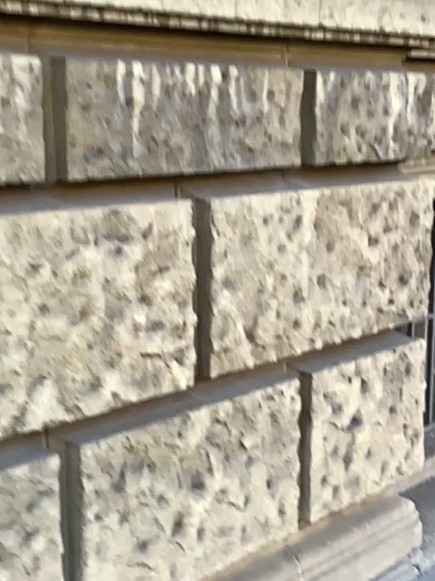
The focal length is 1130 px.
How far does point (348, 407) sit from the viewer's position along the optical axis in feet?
10.8

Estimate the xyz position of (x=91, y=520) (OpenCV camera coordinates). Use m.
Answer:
(-0.28, 0.52, 2.53)

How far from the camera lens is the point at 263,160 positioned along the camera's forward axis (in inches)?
113

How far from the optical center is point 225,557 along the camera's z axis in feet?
9.68

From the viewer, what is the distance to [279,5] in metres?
2.83

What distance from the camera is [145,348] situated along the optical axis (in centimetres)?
262

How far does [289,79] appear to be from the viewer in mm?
2956

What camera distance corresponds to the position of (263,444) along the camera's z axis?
118 inches

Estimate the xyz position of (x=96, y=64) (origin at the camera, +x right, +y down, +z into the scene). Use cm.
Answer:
(-25, -48, 242)

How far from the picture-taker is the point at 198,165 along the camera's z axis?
2699 mm

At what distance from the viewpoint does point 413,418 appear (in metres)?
3.52
